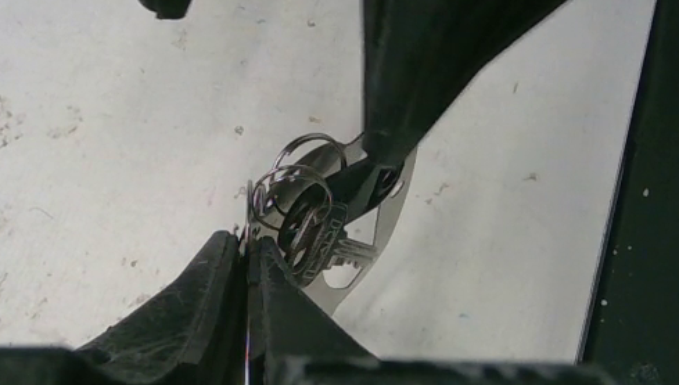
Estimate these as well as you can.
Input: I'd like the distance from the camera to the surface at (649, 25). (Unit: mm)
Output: 330 mm.
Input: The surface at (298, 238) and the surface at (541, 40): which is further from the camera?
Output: The surface at (541, 40).
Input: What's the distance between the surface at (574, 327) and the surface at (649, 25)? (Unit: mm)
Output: 164 mm.
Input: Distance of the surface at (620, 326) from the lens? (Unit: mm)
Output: 288 mm.
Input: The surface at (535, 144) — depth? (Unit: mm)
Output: 317 mm.
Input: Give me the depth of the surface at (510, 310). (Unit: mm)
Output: 294 mm.
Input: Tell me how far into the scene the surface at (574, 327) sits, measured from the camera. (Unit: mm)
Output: 289 mm.
